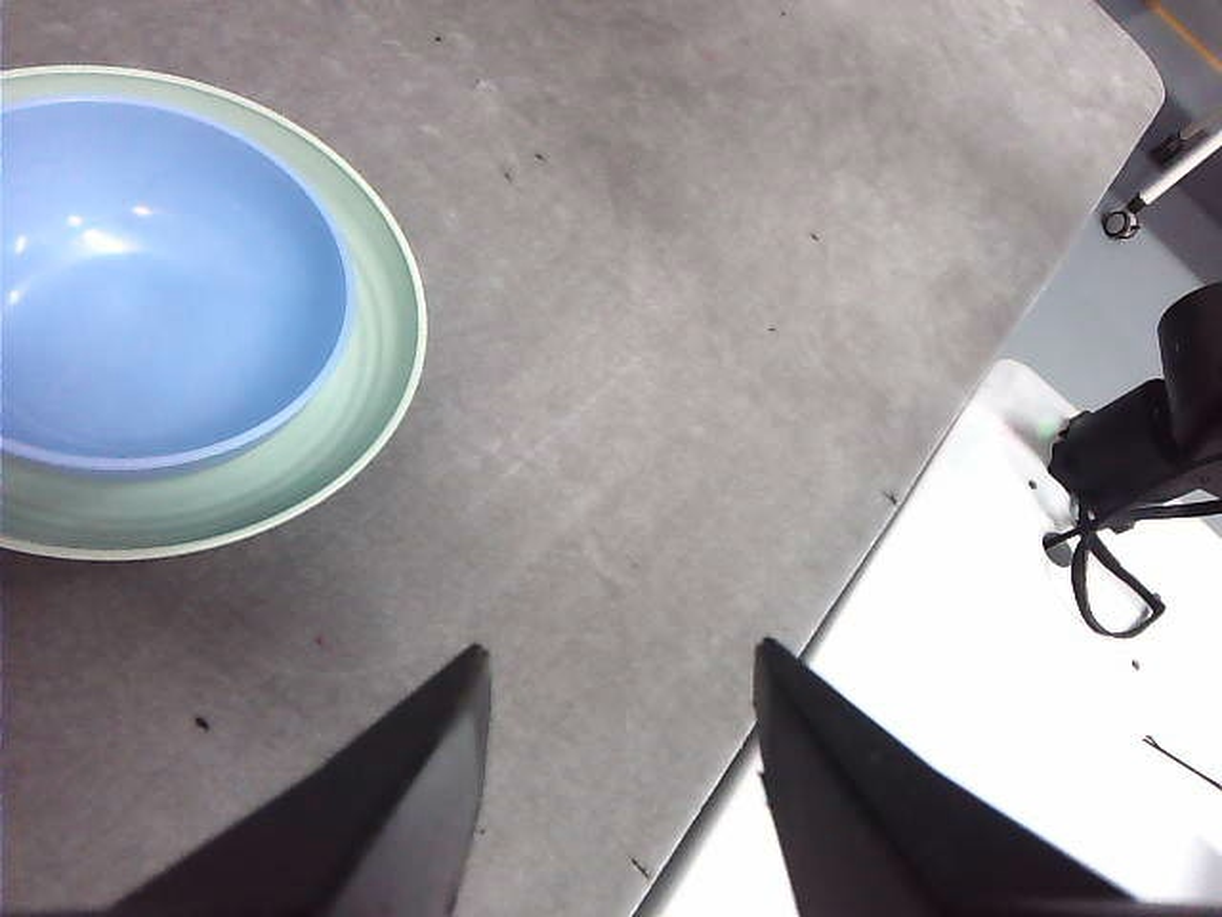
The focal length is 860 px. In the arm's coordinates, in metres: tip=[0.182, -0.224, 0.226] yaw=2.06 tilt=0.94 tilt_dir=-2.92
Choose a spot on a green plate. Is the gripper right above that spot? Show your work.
Green plate: at (58, 514)
Going straight down, the gripper lands at: (419, 845)
Offset right in the picture: about -0.123 m
Offset up in the picture: about 0.081 m
Picture right, in the arm's axes = (cos(yaw), sin(yaw)) = (cos(2.06), sin(2.06)) = (-0.470, 0.883)
Picture up, in the arm's axes = (-sin(yaw), cos(yaw)) = (-0.883, -0.470)
Move = offset right * picture right + offset up * picture up = -0.123 * (-0.470, 0.883) + 0.081 * (-0.883, -0.470) = (-0.014, -0.147) m
Goal = tip + move = (0.182, -0.224) + (-0.014, -0.147) = (0.168, -0.371) m
Distance to move = sqrt((-0.014)^2 + (-0.147)^2) = 0.148 m
Lined up (within 0.02 m)? 0.148 >= 0.02, so no
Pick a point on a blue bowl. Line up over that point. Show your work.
Blue bowl: at (176, 281)
Going straight down, the gripper lands at: (419, 845)
Offset right in the picture: about -0.117 m
Offset up in the picture: about 0.187 m
Picture right, in the arm's axes = (cos(yaw), sin(yaw)) = (cos(2.06), sin(2.06)) = (-0.470, 0.883)
Picture up, in the arm's axes = (-sin(yaw), cos(yaw)) = (-0.883, -0.470)
Move = offset right * picture right + offset up * picture up = -0.117 * (-0.470, 0.883) + 0.187 * (-0.883, -0.470) = (-0.110, -0.191) m
Goal = tip + move = (0.182, -0.224) + (-0.110, -0.191) = (0.072, -0.415) m
Distance to move = sqrt((-0.110)^2 + (-0.191)^2) = 0.220 m
Already lined up (within 0.02 m)? 0.220 >= 0.02, so no
